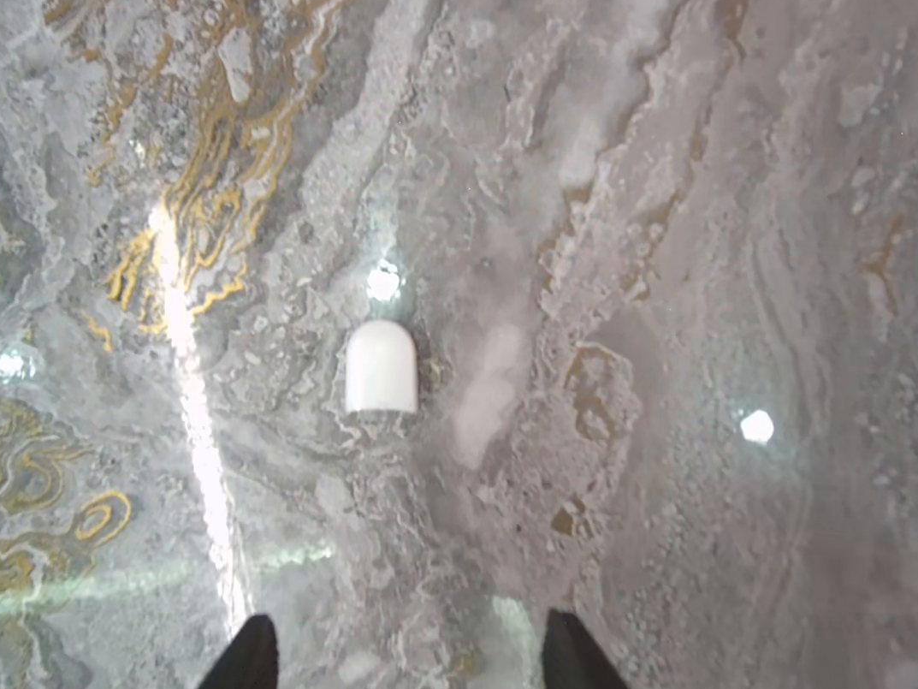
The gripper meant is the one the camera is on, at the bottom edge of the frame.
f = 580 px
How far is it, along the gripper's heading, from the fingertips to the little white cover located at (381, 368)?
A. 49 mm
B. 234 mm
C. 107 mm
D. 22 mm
A.
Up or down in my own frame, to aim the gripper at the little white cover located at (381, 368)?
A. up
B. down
A.
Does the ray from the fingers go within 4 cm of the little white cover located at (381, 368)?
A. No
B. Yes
B.
